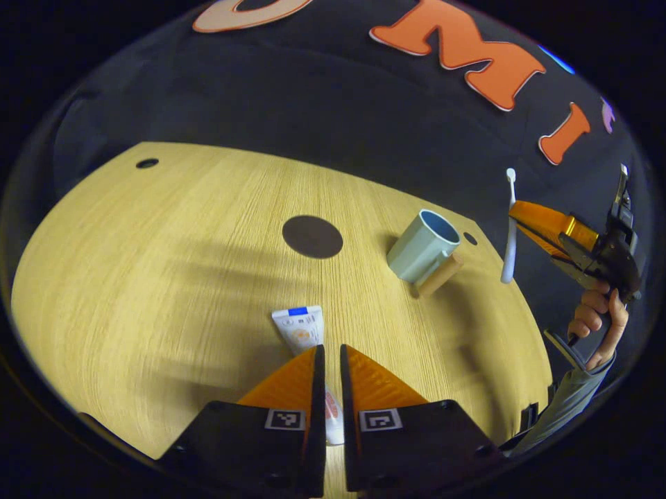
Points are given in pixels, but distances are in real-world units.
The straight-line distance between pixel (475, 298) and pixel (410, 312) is 8 in.
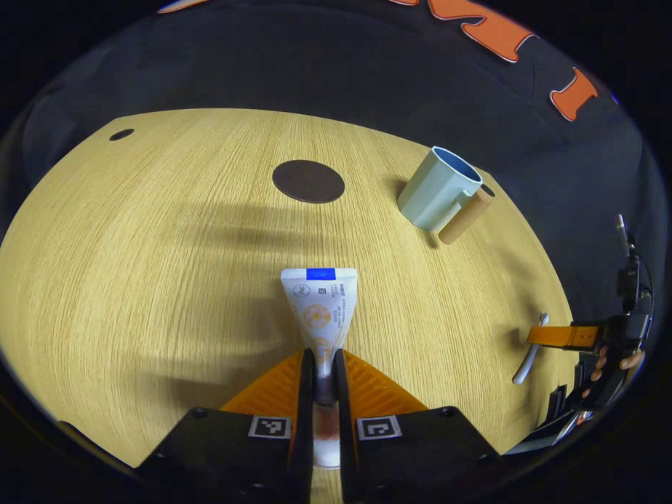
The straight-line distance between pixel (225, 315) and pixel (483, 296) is 12 in.
